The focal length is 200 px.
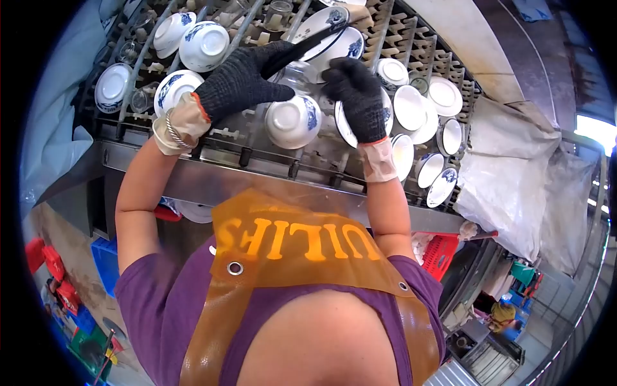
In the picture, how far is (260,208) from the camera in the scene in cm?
25.4

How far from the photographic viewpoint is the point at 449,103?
18.69 inches

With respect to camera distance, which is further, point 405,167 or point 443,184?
point 443,184

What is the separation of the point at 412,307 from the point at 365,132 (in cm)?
23.2

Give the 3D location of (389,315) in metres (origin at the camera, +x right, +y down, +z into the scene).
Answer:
(0.064, 0.119, 0.154)

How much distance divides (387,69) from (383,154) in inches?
10.75

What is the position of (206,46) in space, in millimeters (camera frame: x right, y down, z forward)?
(-202, -251, 229)

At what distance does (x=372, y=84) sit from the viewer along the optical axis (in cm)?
23.3

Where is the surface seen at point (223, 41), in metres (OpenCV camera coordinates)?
(-0.183, -0.275, 0.250)

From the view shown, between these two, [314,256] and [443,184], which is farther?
[443,184]

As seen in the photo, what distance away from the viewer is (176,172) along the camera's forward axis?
308 millimetres

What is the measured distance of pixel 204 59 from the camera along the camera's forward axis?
0.250 m

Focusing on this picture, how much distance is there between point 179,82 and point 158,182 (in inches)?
6.80

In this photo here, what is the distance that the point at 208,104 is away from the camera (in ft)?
0.552

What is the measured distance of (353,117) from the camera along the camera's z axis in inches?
9.89

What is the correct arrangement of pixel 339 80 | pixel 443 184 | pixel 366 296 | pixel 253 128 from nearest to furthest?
pixel 366 296
pixel 339 80
pixel 253 128
pixel 443 184

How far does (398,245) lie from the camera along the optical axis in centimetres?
31.5

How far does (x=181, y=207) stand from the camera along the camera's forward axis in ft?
2.601

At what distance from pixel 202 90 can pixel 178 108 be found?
0.034 metres

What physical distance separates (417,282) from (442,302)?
209.6 cm

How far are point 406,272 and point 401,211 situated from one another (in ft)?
0.392

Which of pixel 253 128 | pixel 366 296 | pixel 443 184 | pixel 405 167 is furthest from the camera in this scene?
pixel 443 184

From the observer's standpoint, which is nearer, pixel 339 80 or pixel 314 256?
pixel 314 256
